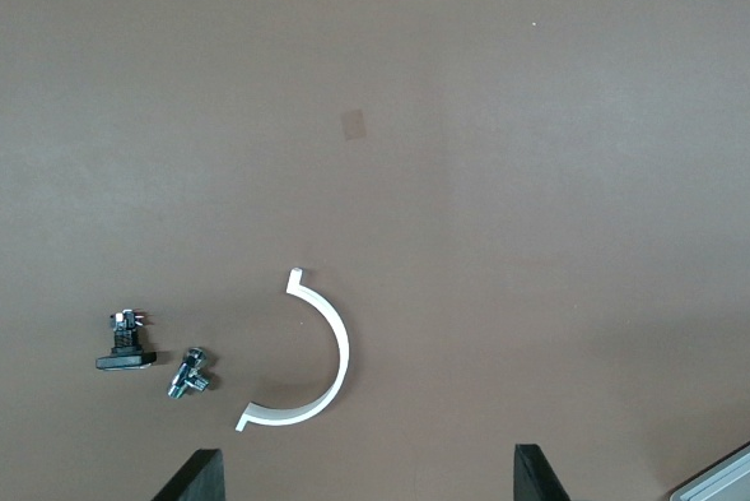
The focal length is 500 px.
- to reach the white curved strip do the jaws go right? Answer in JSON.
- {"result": false}
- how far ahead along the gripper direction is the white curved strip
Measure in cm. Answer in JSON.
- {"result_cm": 38.0}
